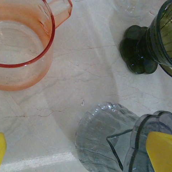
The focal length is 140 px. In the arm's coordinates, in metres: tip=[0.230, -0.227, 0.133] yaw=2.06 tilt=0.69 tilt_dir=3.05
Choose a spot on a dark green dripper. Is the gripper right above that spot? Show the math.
Dark green dripper: pixel (171, 39)
Going straight down, the gripper lands at: (41, 119)
Error right in the image ~ 0.211 m
Error up in the image ~ 0.132 m
Image right, in the arm's axes = (cos(yaw), sin(yaw)) = (cos(2.06), sin(2.06)) = (-0.470, 0.883)
Image up, in the arm's axes = (-sin(yaw), cos(yaw)) = (-0.883, -0.470)
Move = error right * image right + error up * image up = 0.211 * (-0.470, 0.883) + 0.132 * (-0.883, -0.470) = (-0.216, 0.124) m
New position = tip + move = (0.230, -0.227) + (-0.216, 0.124) = (0.014, -0.103) m
Distance to move = sqrt((-0.216)**2 + 0.124**2) = 0.249 m
Lined up (within 0.02 m)? 0.249 >= 0.02, so no
